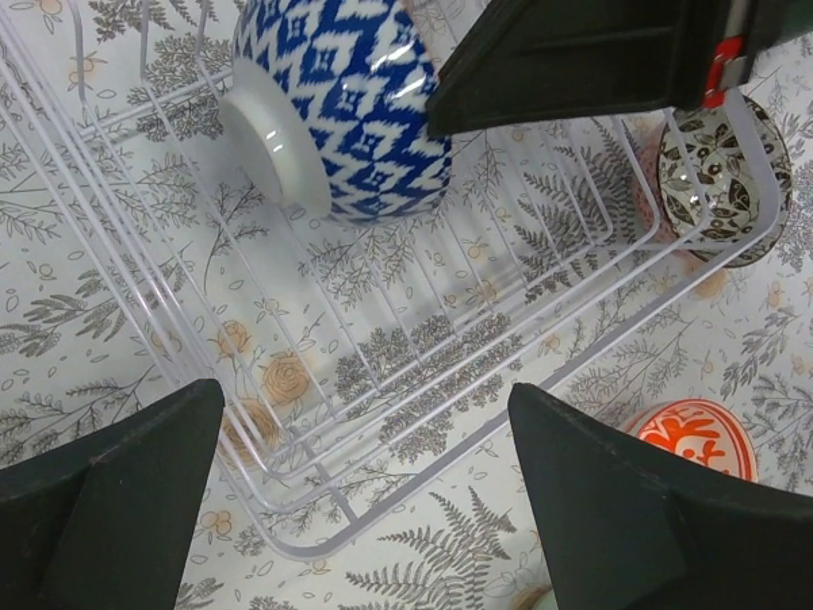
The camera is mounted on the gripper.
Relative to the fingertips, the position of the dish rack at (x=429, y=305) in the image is higher.
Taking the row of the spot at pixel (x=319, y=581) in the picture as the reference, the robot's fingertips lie above it.
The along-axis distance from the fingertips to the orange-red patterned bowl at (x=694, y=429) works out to 9.9 centimeters.
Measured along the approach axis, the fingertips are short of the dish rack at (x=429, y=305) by 14.9 centimeters.
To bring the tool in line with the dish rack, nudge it right.
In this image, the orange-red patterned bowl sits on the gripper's right.
